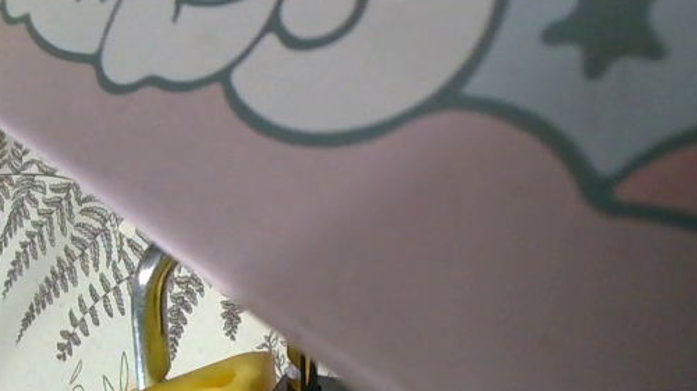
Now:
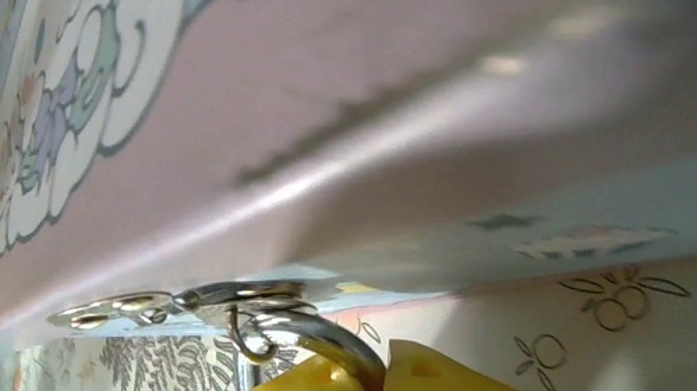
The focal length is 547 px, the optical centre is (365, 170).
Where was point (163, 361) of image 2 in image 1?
[55, 213]
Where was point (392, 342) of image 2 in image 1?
moved
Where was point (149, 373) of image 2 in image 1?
[31, 221]
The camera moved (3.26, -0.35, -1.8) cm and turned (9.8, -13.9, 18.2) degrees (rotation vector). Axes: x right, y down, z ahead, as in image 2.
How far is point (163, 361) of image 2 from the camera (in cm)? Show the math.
Match in image 1: (55, 213)
Lens distortion: small
Without the rotation = (55, 213) rotated by (-9.8, 13.9, -18.2) degrees = (242, 370)
Parallax in x = 242 - 163 = 79 px
Pixels from centre = 242 - 365 = -123 px
Depth = (focal length · move right - pixels from centre · move ahead) / parallax = (547 · 3.26 - (-123) · (-1.8)) / 79 = (1783.22 - 221.4) / 79 = 1561.82 / 79 = 19.8 cm
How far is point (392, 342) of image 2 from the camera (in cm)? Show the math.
Match in image 1: it moved, so can't triangulate
Estimated depth ≈ 9.1 cm
